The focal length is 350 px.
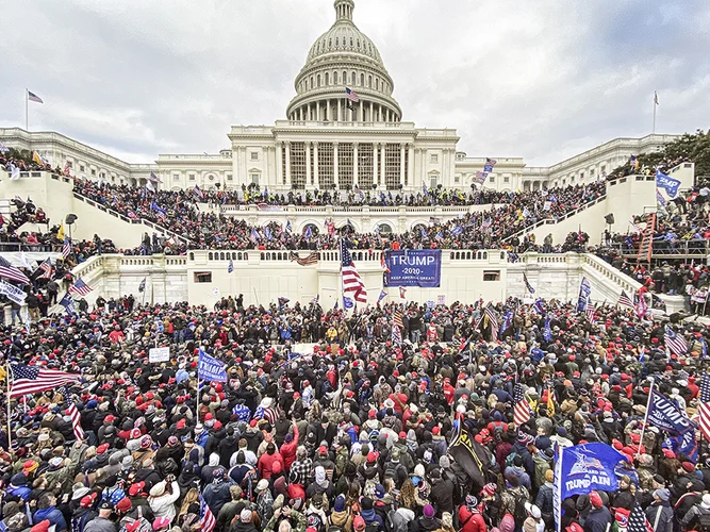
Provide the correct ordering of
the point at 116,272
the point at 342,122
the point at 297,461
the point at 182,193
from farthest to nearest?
the point at 342,122
the point at 182,193
the point at 116,272
the point at 297,461

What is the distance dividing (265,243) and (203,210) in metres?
15.0

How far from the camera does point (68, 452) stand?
6.55 metres

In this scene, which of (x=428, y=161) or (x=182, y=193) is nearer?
(x=182, y=193)

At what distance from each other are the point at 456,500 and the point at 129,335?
13478mm

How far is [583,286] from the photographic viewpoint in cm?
1609

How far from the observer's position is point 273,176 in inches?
2341

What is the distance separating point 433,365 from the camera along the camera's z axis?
10771 millimetres

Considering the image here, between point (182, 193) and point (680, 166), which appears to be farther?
point (182, 193)

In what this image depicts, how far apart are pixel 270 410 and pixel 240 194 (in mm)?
41969

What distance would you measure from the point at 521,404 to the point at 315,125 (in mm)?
54907

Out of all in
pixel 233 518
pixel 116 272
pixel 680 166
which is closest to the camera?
pixel 233 518

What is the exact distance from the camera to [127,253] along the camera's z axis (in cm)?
2254

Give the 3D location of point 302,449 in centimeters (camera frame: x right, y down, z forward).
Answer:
(-82, 293, 560)

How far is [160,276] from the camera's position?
21.5m

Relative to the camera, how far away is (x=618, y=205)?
88.4 ft

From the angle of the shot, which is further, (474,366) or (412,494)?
(474,366)

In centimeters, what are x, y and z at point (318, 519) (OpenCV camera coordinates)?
(-47, 333, 459)

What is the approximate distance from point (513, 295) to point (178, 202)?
32001 mm

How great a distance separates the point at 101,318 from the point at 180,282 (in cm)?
630

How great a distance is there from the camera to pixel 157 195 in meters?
37.1

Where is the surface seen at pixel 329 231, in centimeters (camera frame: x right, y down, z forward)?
(-232, -324, 3257)

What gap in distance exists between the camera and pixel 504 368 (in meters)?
9.53
